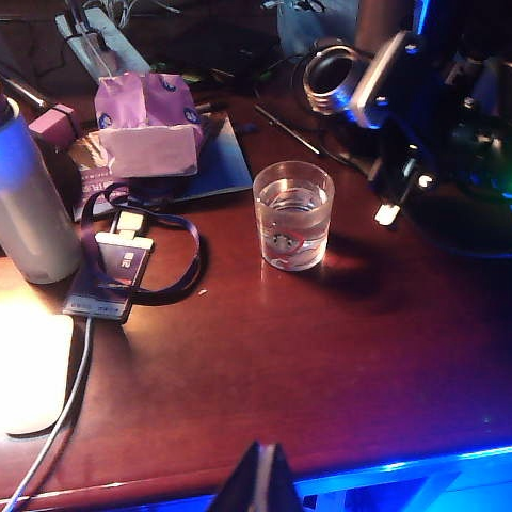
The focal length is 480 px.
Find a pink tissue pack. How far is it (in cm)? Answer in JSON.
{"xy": [147, 117], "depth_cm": 52.7}
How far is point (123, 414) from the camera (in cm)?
41.0
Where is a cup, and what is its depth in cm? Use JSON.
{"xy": [292, 191], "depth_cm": 48.7}
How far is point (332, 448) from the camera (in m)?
0.40
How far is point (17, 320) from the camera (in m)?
0.46
